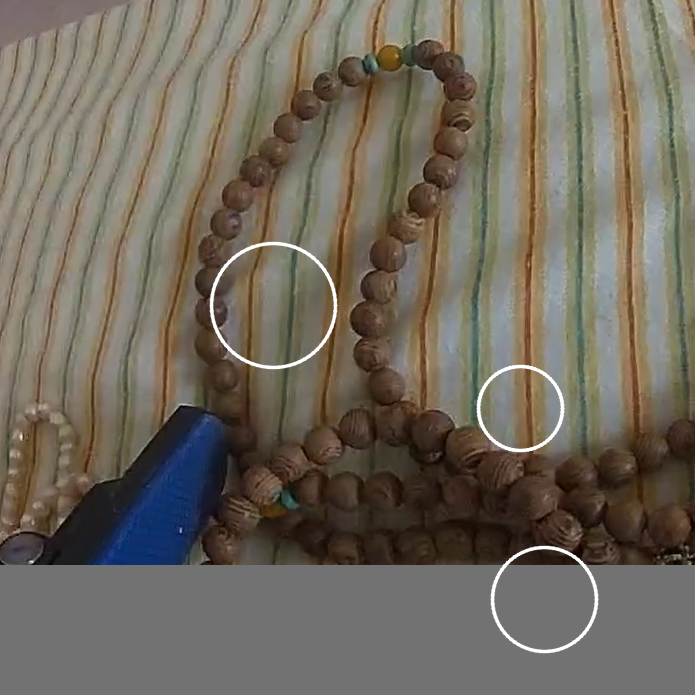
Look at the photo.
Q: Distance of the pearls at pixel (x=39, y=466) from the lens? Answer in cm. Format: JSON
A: {"result_cm": 13.6}
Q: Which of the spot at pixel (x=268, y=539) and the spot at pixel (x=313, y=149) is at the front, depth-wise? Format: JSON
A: {"result": "spot at pixel (x=268, y=539)"}
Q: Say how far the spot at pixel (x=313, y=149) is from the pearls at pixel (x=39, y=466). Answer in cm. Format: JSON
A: {"result_cm": 9.6}
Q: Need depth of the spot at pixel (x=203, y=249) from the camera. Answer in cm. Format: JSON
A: {"result_cm": 13.5}
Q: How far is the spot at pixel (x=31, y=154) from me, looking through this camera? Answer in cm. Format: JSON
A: {"result_cm": 17.5}
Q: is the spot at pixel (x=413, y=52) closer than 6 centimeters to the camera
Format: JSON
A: {"result": false}
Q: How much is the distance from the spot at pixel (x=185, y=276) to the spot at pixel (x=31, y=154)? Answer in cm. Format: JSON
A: {"result_cm": 7.7}
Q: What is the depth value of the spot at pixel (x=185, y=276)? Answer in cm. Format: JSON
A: {"result_cm": 14.0}
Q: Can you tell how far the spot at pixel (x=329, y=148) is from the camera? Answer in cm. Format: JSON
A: {"result_cm": 13.9}
